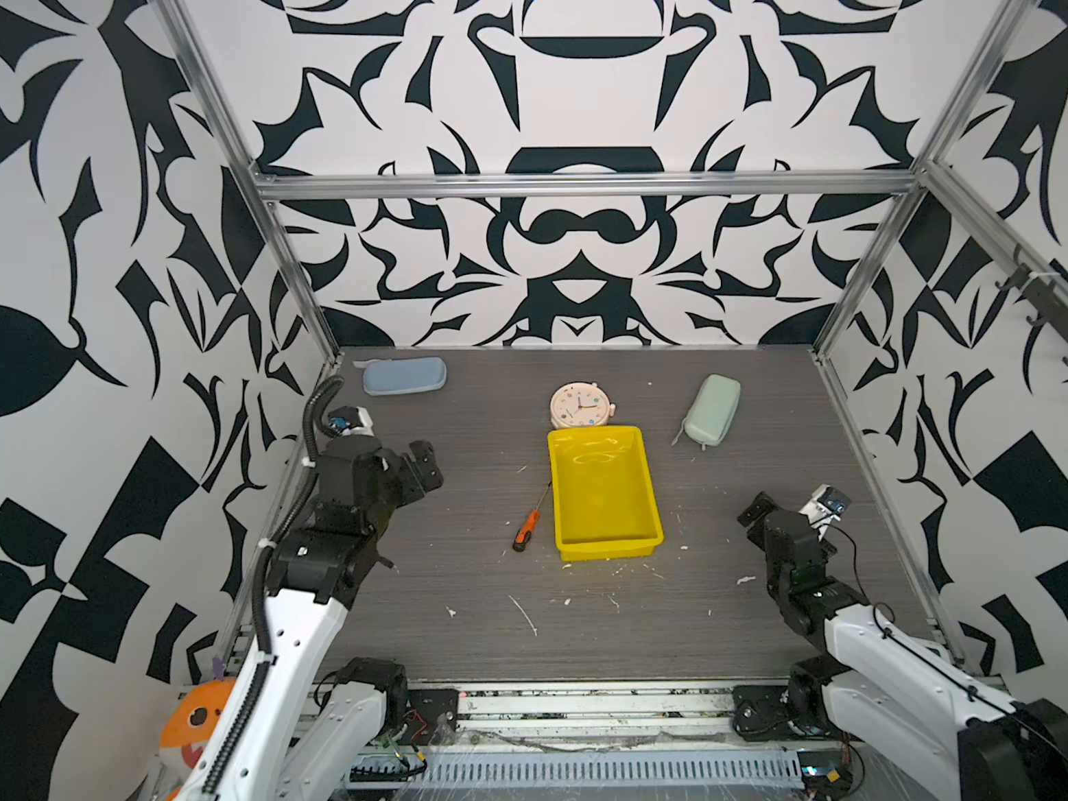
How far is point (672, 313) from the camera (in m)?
1.213
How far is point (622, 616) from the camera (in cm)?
85.3
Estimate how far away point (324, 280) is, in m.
1.142
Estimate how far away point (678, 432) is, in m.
1.056
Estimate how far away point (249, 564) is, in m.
0.954
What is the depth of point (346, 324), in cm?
121.6
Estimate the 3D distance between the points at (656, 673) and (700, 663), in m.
0.071
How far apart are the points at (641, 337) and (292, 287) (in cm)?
78.9
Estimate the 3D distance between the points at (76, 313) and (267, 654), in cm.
48.2
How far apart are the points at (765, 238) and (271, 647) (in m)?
1.062
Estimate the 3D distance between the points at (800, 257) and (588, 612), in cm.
83.4
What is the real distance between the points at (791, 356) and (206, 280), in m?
1.209
